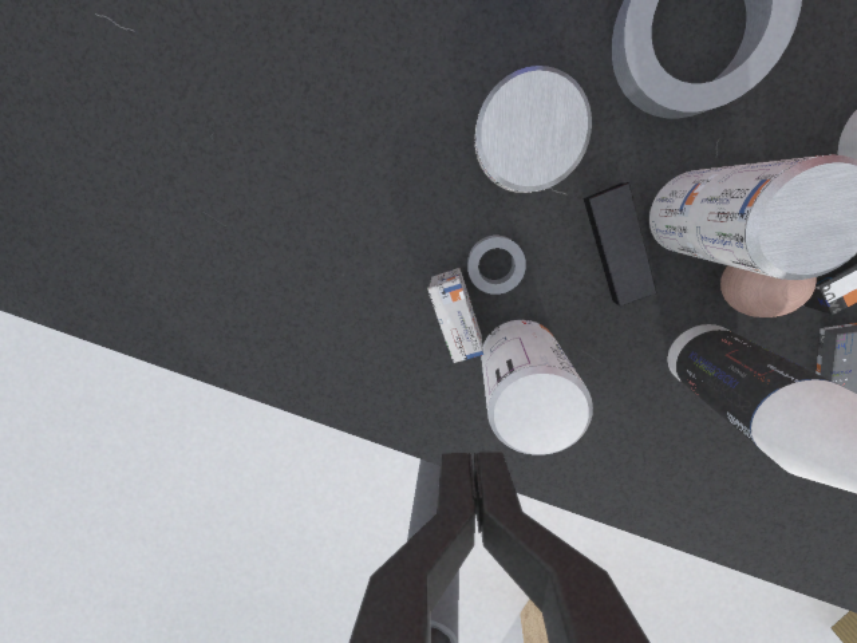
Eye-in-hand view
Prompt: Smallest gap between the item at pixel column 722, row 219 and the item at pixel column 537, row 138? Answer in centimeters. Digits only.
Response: 7.6

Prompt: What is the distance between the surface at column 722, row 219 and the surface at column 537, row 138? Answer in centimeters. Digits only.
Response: 13.2

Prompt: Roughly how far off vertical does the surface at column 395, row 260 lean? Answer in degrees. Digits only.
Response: 90

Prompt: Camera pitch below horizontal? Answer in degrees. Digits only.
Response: 71

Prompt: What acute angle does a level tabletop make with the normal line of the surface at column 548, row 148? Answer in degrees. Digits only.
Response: 90

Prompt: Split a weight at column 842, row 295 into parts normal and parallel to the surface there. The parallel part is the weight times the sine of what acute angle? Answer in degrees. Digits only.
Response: 0

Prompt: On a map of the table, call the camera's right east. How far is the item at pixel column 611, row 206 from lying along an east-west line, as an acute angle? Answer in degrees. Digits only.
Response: 67

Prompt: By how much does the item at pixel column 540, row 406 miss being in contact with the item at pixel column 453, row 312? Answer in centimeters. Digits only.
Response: 0.5

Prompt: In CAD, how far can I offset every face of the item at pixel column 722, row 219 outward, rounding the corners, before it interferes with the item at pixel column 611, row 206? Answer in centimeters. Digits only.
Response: 1.2

